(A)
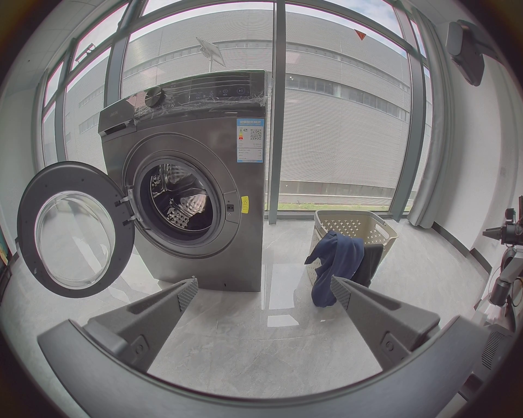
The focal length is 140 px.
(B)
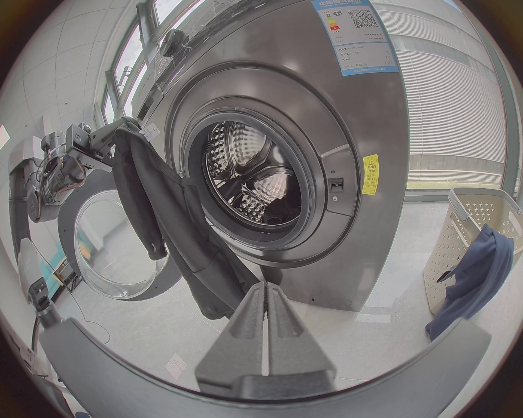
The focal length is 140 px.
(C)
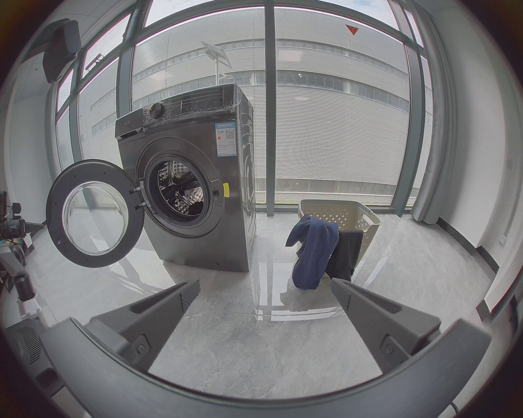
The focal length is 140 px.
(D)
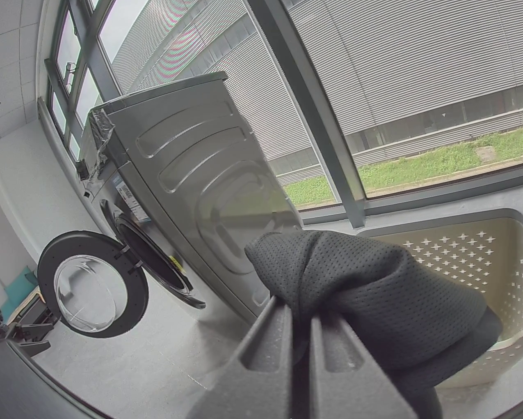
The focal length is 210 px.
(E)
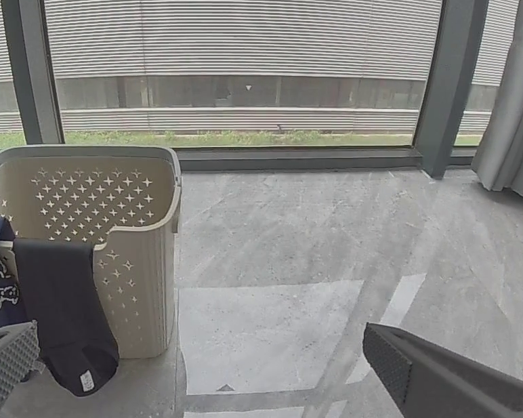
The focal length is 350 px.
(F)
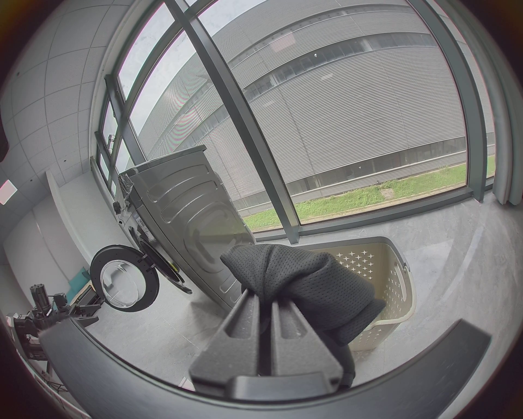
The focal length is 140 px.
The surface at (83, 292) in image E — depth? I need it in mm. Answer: 470 mm
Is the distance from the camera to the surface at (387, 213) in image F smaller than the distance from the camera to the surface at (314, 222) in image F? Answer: yes
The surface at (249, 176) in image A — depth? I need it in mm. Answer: 372 mm
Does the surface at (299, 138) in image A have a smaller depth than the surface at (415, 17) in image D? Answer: no
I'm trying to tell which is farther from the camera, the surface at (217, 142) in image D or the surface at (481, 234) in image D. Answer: the surface at (217, 142) in image D
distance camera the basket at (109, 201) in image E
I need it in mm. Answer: 697 mm
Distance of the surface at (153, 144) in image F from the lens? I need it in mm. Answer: 1268 mm
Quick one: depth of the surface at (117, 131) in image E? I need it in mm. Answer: 1216 mm
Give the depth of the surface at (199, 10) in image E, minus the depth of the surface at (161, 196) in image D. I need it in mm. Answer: 600 mm
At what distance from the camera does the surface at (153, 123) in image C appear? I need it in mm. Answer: 391 mm
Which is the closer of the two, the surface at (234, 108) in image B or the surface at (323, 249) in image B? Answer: the surface at (234, 108) in image B
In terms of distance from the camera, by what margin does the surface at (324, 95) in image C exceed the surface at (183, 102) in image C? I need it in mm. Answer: 566 mm
